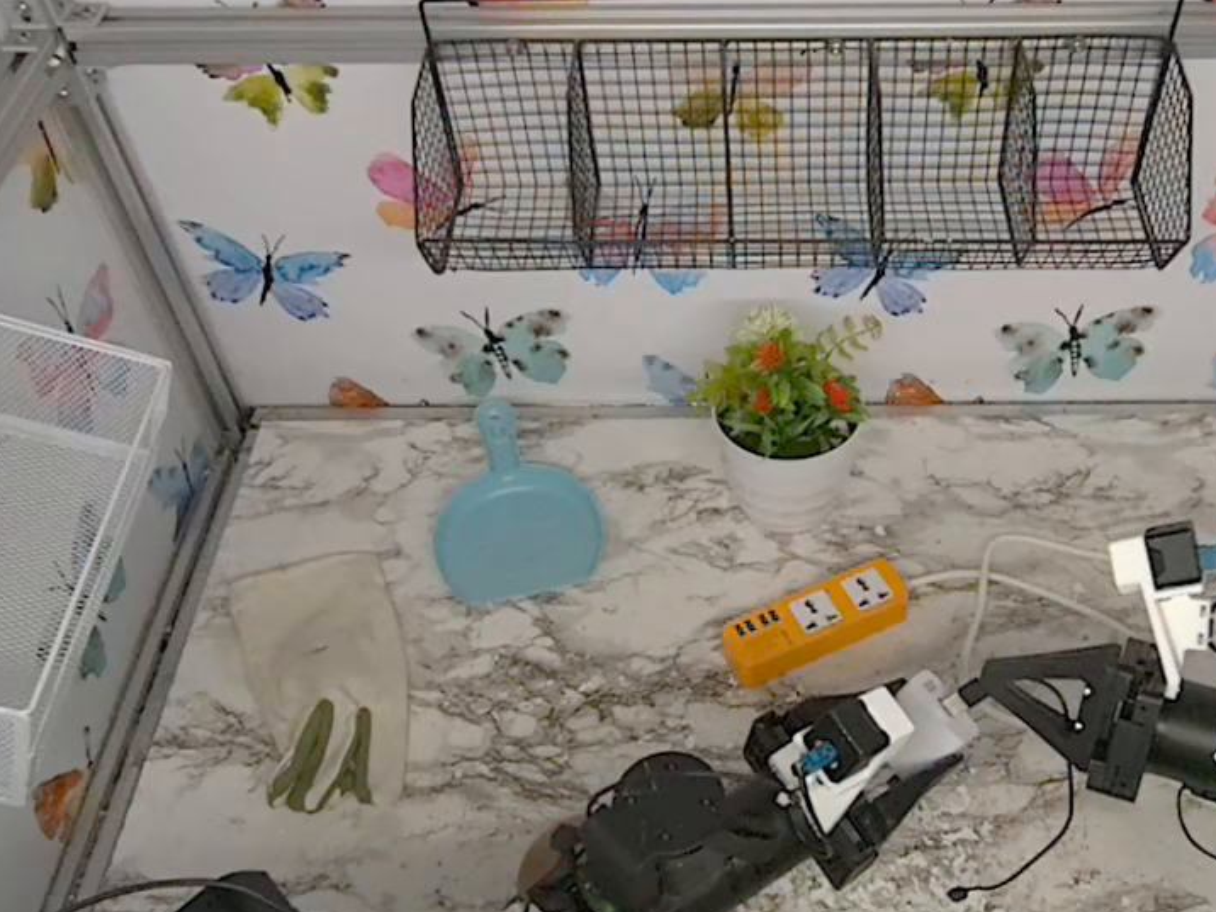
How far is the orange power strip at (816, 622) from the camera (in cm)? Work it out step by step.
Edge pixels: (723, 660), (908, 583)
Physical span ≈ 16.8 cm
Span in pixels = √((908 - 723)² + (660 - 583)²) = 200 px
Focal length ≈ 1280 px
Distance = focal length · physical span / span in pixels = 1280 · 16.8 / 200 = 107.5 cm
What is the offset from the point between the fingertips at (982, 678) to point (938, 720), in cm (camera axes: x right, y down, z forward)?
-2.6, 2.5, 0.0
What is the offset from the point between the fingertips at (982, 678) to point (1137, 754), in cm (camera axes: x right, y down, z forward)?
7.1, 3.3, -7.0
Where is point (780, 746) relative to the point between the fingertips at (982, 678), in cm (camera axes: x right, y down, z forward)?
-11.9, 3.6, -2.4
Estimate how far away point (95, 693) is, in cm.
106.8
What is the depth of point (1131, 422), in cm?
122.9
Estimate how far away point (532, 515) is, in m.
1.148
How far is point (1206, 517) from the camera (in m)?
1.156
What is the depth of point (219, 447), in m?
1.263
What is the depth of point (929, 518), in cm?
115.5
